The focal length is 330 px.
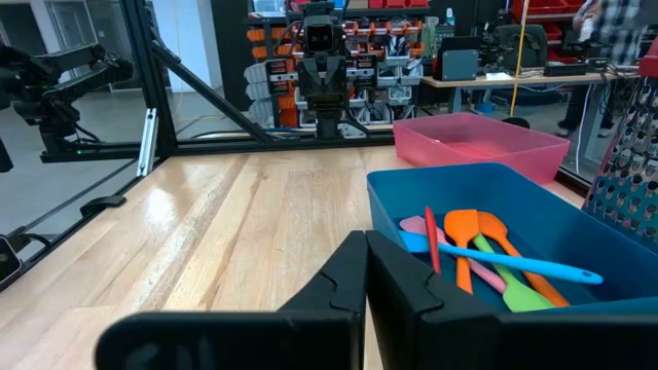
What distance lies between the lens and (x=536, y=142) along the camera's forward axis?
56.1cm

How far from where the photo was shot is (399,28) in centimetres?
218.3

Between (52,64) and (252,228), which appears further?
(52,64)

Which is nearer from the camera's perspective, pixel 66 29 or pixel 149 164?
pixel 149 164

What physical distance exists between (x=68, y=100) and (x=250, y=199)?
0.527m

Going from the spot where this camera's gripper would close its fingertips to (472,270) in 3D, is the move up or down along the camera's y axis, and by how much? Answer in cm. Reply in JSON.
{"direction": "down", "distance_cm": 6.5}

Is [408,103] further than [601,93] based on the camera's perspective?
No

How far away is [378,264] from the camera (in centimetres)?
8.3

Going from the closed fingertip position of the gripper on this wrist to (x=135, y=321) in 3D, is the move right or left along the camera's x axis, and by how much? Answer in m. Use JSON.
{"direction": "left", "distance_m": 0.031}

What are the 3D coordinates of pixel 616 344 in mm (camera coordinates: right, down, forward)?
(30, 17, 35)

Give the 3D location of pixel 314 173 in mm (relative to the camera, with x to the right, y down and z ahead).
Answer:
(-31, -28, 611)

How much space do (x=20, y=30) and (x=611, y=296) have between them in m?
5.401

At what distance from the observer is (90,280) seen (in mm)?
362

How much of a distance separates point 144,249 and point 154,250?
1.5cm

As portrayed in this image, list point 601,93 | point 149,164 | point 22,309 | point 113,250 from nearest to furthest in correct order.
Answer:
1. point 22,309
2. point 113,250
3. point 149,164
4. point 601,93

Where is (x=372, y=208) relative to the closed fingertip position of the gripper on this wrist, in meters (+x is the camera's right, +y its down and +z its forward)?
(0.041, 0.006, 0.306)

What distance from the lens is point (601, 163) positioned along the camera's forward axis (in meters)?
0.310

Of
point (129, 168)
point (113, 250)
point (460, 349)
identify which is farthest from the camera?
point (129, 168)

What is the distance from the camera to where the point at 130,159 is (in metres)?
0.751

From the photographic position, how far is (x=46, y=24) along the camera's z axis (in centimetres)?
389.5

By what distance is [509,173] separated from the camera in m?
0.412

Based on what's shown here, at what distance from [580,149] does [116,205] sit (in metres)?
3.290

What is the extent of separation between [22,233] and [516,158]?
661mm

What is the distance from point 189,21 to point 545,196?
464.1 centimetres

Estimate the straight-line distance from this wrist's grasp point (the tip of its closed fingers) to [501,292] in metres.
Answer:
0.257

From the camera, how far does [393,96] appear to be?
90.75 inches

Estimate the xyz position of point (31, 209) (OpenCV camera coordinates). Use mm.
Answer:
(-2205, 150, 2431)
